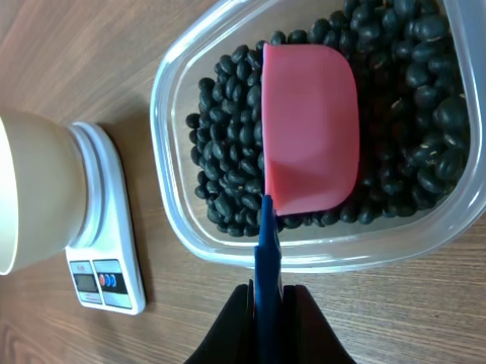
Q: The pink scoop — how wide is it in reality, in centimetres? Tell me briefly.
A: About 4 cm across.
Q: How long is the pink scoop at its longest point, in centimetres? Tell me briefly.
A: 6 cm, roughly.
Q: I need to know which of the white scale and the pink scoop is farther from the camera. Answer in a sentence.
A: The white scale is the farther one.
